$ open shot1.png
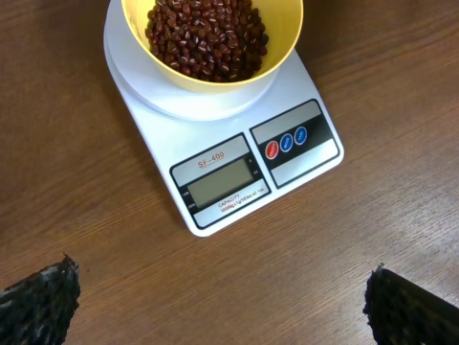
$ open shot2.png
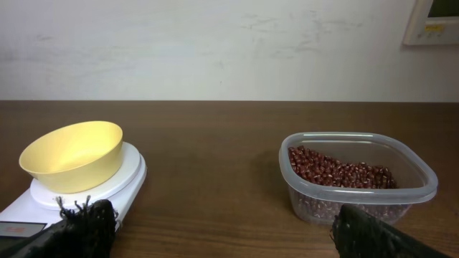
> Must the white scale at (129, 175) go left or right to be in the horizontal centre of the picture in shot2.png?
right
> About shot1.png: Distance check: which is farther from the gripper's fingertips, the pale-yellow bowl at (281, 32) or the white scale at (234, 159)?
pale-yellow bowl
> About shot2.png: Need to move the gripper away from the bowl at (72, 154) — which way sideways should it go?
right
